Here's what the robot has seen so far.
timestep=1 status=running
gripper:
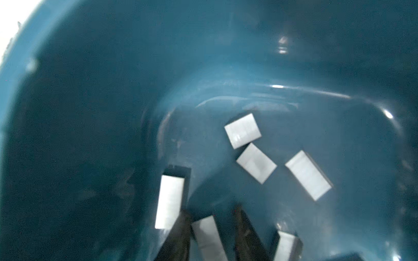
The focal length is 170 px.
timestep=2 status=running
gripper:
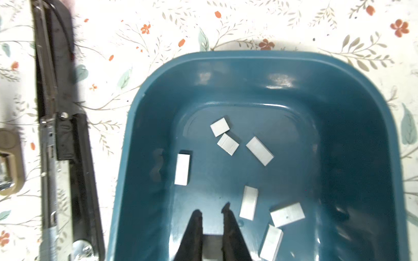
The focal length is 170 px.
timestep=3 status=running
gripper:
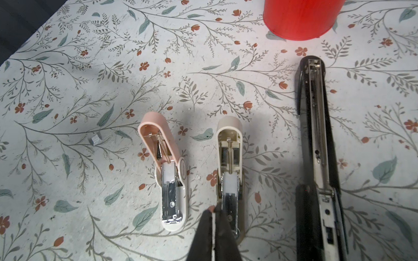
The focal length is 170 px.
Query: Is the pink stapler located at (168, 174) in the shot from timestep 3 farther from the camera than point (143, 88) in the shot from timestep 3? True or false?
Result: False
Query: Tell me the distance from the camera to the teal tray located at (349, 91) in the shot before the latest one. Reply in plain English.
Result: As far as I can tell, the teal tray located at (349, 91) in the shot before the latest one is 4 inches from the camera.
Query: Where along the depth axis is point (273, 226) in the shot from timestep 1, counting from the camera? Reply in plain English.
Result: The depth of point (273, 226) in the shot from timestep 1 is 4 inches.
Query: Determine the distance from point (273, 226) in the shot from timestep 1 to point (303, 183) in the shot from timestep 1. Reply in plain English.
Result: Measured in 3D, the distance from point (273, 226) in the shot from timestep 1 to point (303, 183) in the shot from timestep 1 is 1 inch.
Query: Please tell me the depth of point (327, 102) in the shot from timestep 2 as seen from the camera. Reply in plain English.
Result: From where the picture was taken, point (327, 102) in the shot from timestep 2 is about 5 inches away.
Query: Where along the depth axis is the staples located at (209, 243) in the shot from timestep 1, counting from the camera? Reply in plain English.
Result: From the lens, the staples located at (209, 243) in the shot from timestep 1 is about 4 inches away.
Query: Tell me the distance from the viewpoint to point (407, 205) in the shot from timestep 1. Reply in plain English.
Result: The camera is separated from point (407, 205) in the shot from timestep 1 by 3 inches.
